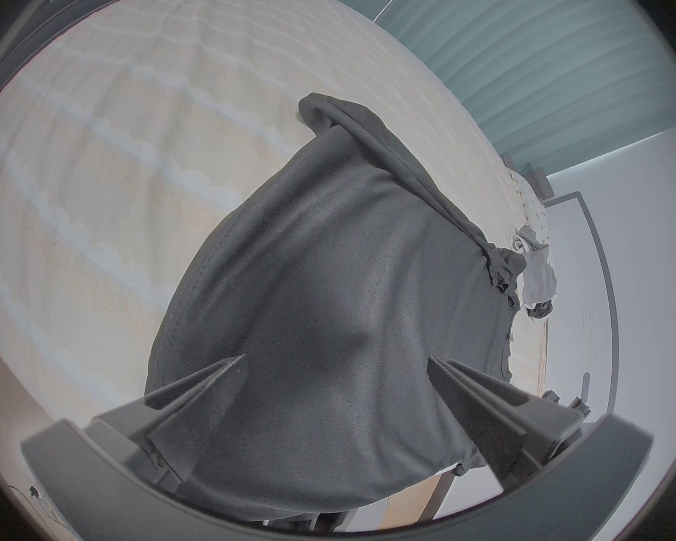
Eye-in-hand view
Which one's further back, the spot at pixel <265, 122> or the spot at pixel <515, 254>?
the spot at pixel <515, 254>
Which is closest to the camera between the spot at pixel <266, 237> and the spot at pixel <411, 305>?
the spot at pixel <266, 237>
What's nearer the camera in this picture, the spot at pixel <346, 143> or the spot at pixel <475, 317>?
the spot at pixel <346, 143>
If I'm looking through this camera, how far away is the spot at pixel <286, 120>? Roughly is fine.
155 mm
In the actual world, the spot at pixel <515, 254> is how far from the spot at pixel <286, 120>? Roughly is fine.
510 mm
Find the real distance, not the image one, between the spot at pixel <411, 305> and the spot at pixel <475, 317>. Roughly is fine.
172 mm
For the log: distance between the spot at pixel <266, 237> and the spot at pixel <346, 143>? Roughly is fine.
122 mm
